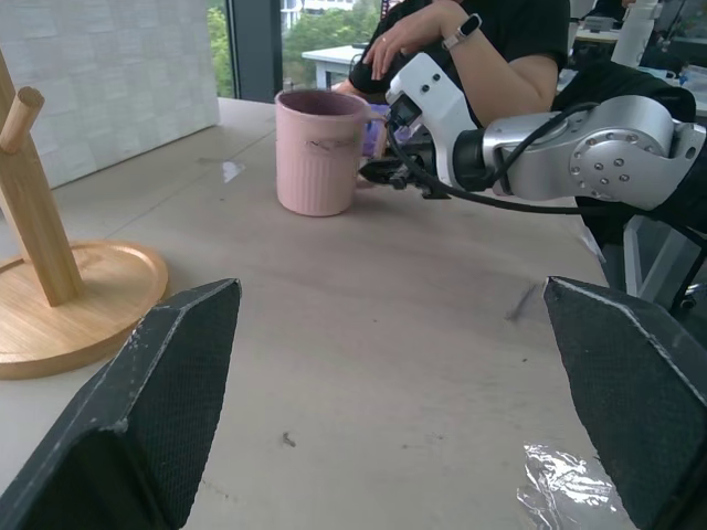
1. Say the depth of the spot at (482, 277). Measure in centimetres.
35.8 cm
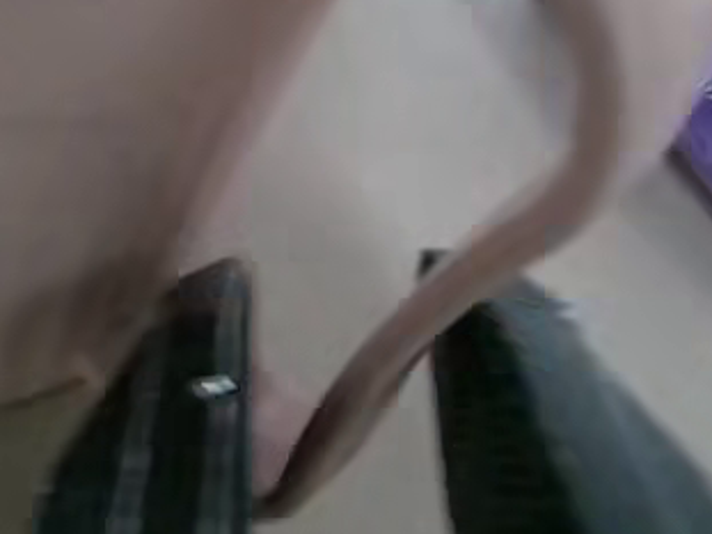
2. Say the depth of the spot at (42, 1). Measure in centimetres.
5.8 cm
